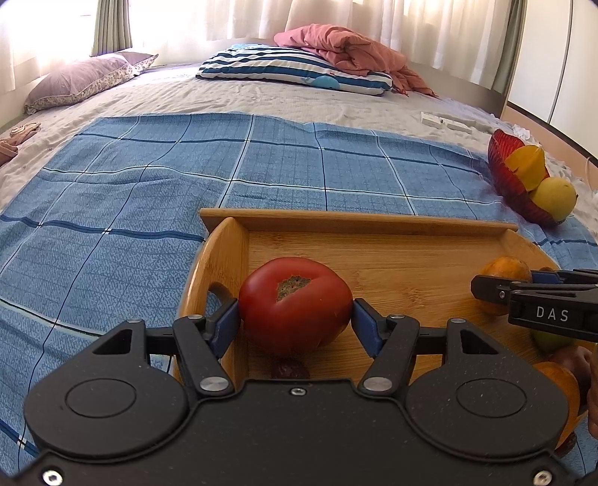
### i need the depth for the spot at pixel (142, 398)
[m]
0.048m

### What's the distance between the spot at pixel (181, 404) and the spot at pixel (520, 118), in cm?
177.2cm

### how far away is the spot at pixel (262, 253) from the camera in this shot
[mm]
225mm

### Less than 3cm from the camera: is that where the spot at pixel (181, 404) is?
nope

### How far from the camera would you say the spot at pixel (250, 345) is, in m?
0.162m

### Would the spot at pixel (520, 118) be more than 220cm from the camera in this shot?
nope

